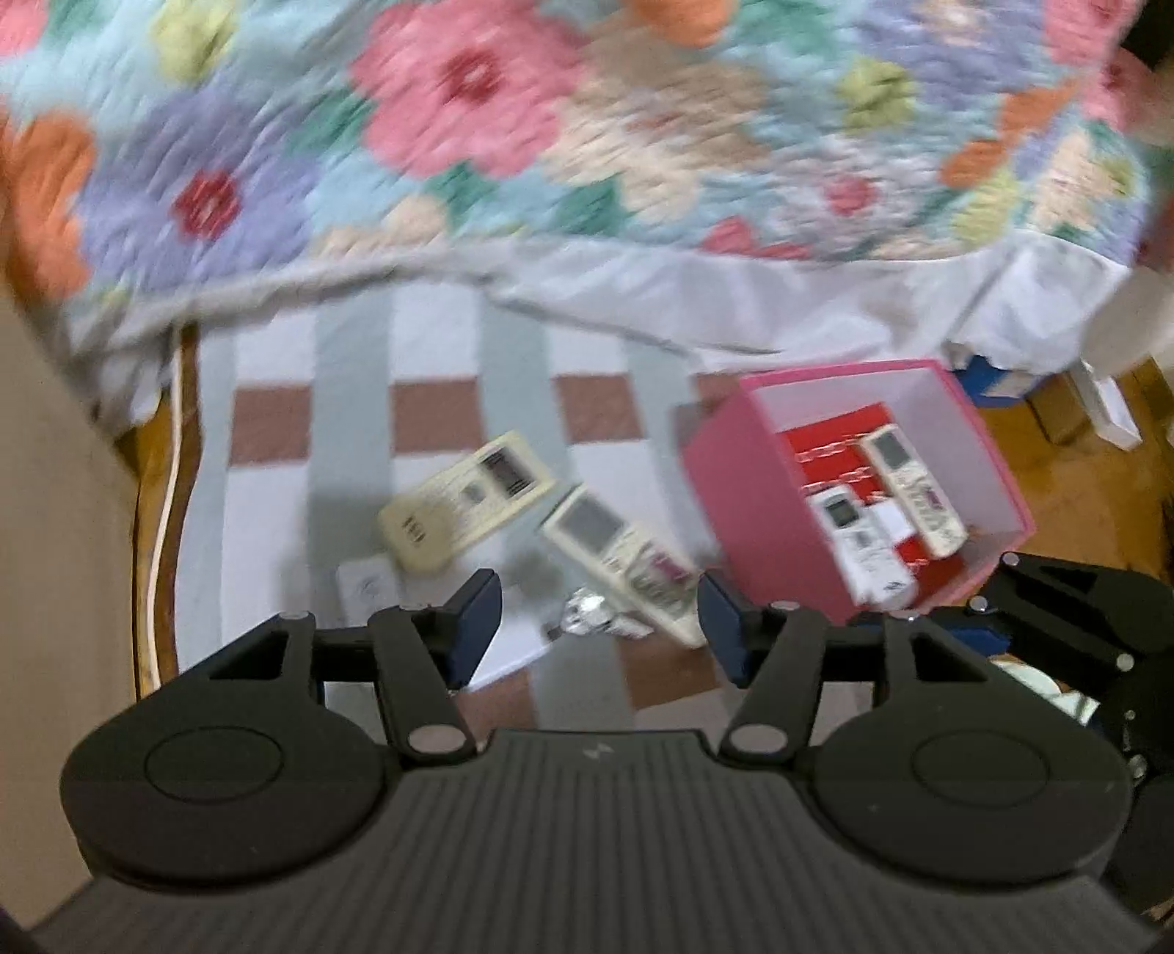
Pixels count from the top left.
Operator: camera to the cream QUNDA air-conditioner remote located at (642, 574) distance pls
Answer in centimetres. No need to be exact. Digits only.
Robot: 37
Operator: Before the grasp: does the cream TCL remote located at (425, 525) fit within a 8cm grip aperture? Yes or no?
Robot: Yes
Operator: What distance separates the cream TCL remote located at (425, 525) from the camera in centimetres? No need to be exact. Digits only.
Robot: 35
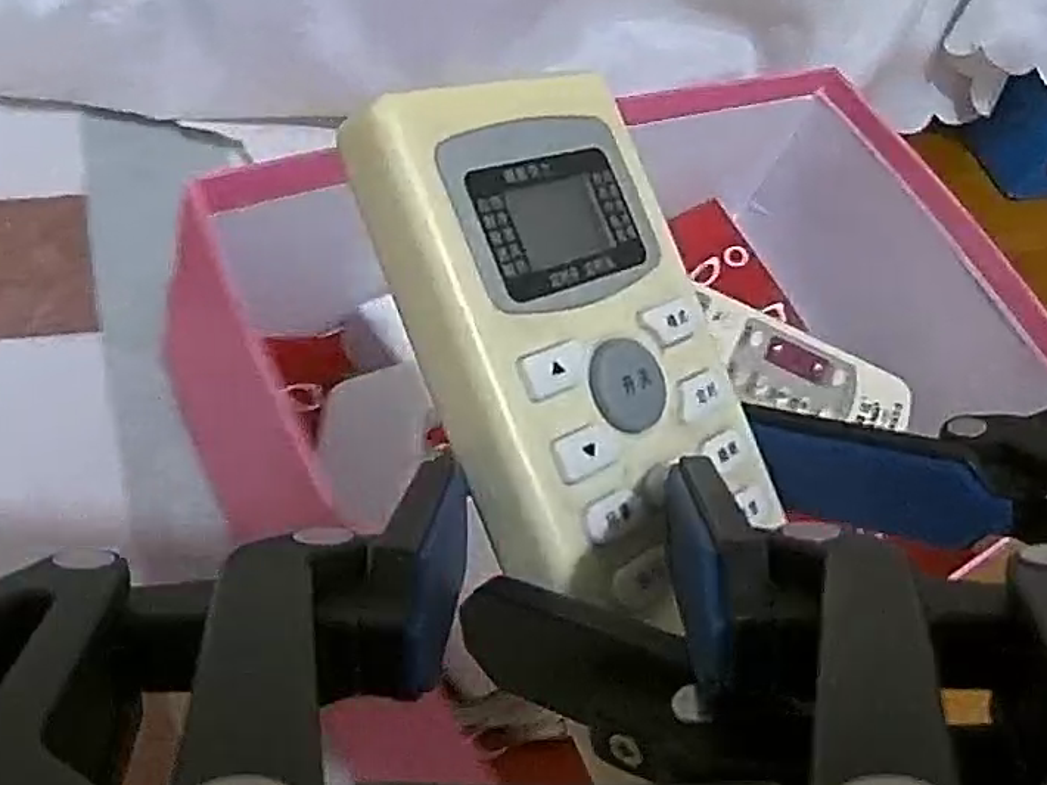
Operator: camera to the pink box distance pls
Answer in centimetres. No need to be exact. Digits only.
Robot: 45
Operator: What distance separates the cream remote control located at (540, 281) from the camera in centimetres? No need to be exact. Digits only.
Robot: 15
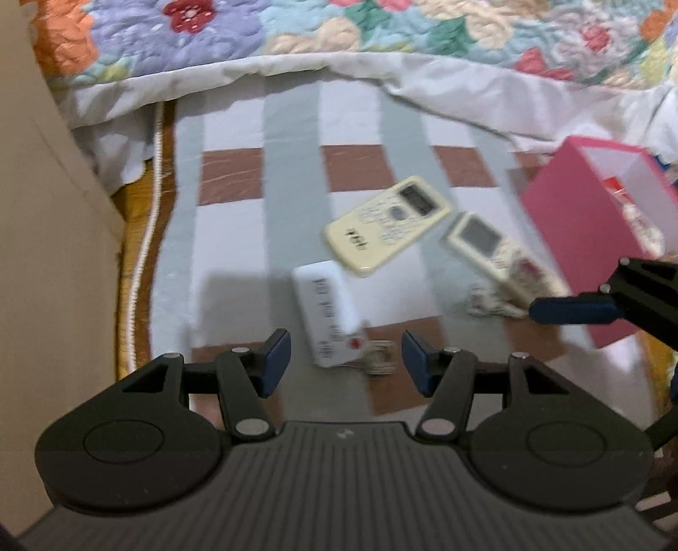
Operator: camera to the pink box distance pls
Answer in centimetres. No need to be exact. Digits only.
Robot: 25
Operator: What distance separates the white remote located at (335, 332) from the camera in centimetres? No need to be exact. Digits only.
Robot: 23
